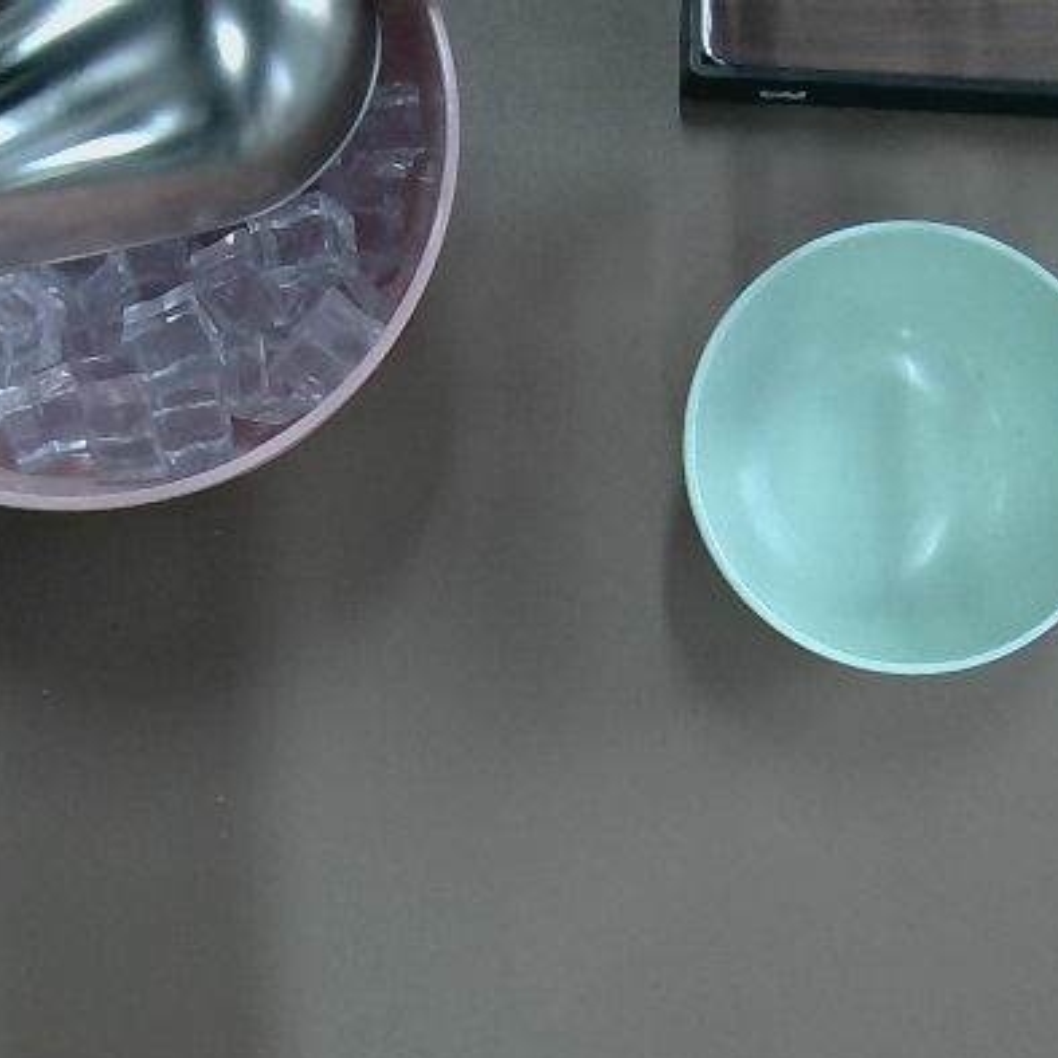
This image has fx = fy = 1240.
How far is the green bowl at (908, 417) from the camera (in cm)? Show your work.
True size: about 13.6 cm
Opposite edges: (908, 224), (908, 672)
Size in pixels = 672 - 224 = 448 px
Distance = focal length * true size / size in pixels = 1240 * 13.6 / 448 = 37.6 cm
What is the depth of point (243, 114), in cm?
31.8
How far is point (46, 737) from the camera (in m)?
0.407
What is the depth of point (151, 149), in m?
0.322
